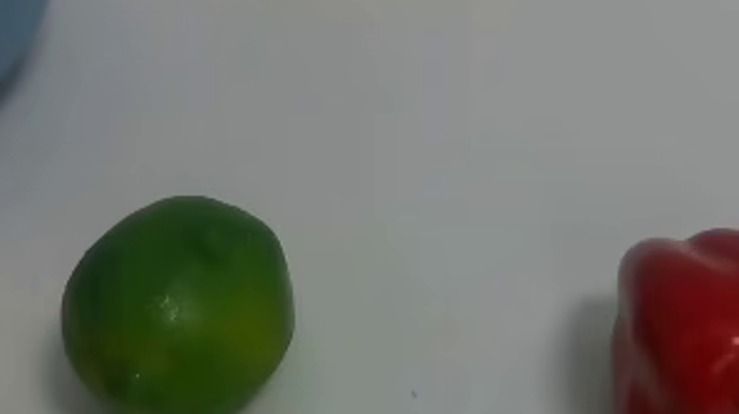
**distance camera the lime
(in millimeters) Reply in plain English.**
Looking through the camera, the lime is about 441 millimeters away.

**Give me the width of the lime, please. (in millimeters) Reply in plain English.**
The estimated width of the lime is 75 millimeters.

